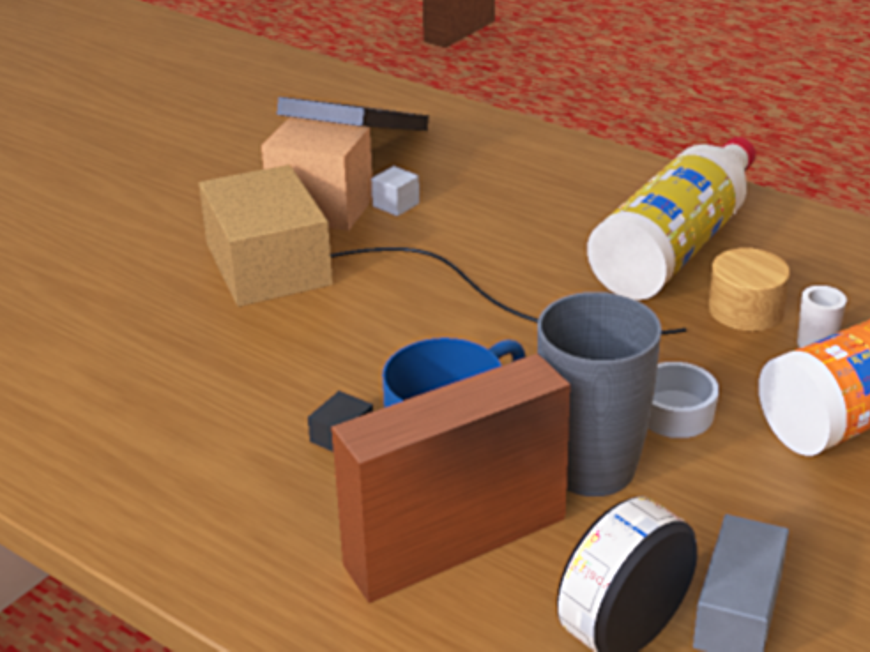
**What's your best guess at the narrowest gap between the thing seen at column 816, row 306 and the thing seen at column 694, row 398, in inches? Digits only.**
4

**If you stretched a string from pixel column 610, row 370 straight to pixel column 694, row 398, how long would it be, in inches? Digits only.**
7

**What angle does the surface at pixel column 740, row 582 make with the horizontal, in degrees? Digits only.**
0

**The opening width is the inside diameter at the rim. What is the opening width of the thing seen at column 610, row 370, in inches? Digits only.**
3

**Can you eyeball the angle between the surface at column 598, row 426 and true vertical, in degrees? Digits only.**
4

